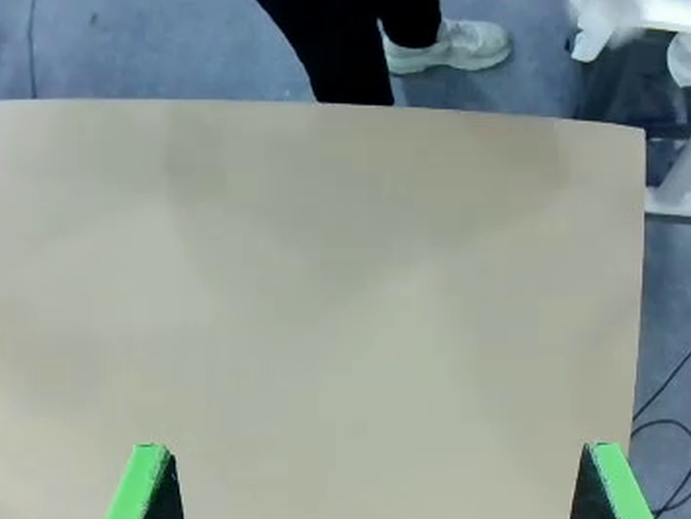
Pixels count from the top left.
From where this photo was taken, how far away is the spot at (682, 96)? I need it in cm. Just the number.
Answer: 151.3
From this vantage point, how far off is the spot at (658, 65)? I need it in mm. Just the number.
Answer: 1201
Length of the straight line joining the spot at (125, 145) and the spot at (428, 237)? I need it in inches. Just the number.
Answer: 13.4
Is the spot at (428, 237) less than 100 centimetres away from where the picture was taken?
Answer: yes
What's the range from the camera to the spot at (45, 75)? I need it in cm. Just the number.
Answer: 191.2
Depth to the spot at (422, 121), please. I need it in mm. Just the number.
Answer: 674
